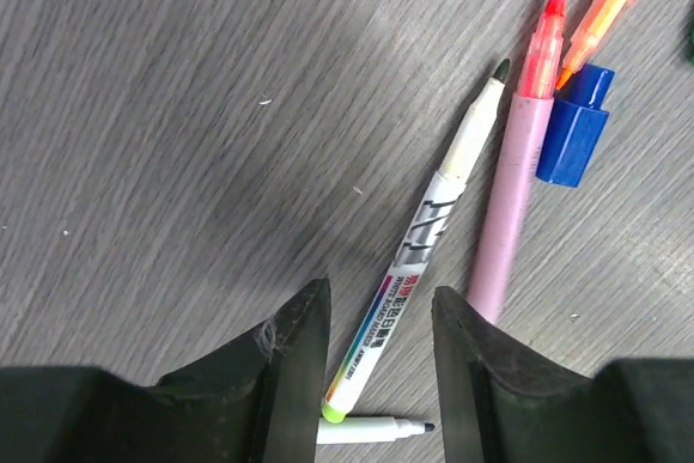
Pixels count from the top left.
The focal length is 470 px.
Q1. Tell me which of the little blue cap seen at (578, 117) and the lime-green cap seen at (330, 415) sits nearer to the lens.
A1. The little blue cap.

